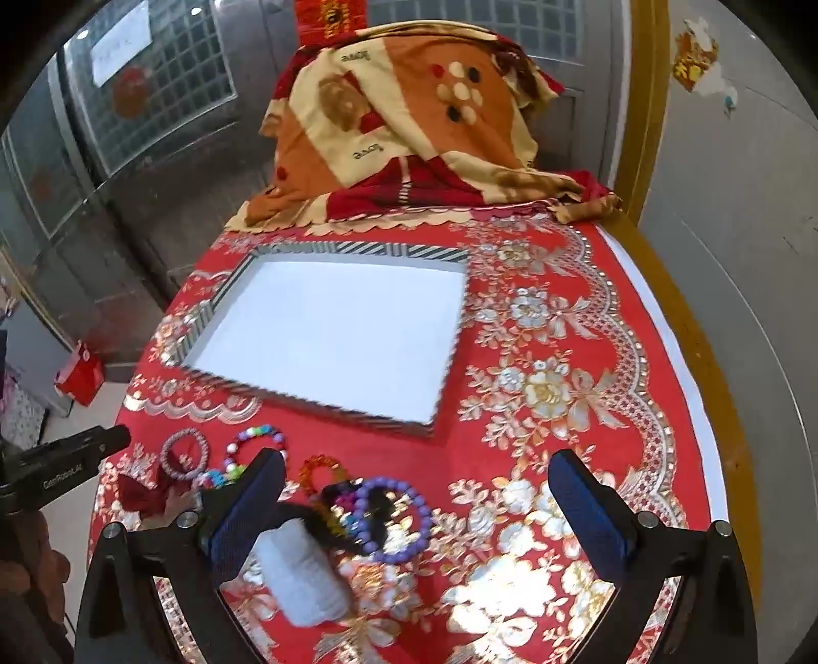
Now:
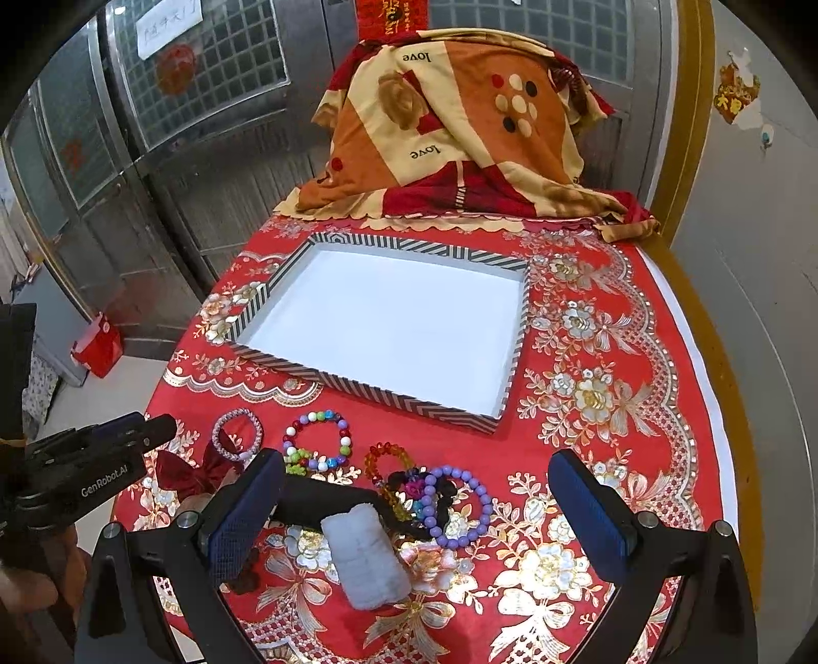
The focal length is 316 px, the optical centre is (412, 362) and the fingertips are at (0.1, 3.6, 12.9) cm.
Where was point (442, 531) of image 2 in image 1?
[379, 546]
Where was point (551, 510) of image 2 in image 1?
[500, 519]
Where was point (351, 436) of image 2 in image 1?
[287, 450]
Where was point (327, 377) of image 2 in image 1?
[265, 391]
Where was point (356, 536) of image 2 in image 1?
[286, 552]
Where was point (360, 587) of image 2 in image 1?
[296, 604]
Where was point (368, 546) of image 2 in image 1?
[298, 563]
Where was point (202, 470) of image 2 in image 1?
[158, 490]
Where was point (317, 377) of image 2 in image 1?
[257, 391]
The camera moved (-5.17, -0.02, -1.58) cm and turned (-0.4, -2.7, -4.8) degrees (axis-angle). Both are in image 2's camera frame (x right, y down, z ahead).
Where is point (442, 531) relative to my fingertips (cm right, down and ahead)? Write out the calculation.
In image 1: (379, 546)
Lens distortion: too large to triangulate
Depth ~ 23.1 cm
Right of the camera ~ 2.5 cm
Down from the camera ~ 13.8 cm
Offset = (right, down, depth) - fingertips = (2.5, 13.8, 23.1) - (0.1, 3.6, 12.9) = (2.4, 10.2, 10.2) cm
Would the fingertips close on that exact spot? no
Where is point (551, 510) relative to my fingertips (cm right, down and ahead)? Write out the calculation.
In image 1: (500, 519)
Lens distortion: too large to triangulate
Depth ~ 23.5 cm
Right of the camera ~ 12.2 cm
Down from the camera ~ 13.0 cm
Offset = (right, down, depth) - fingertips = (12.2, 13.0, 23.5) - (0.1, 3.6, 12.9) = (12.1, 9.4, 10.6) cm
Would the fingertips close on that exact spot? no
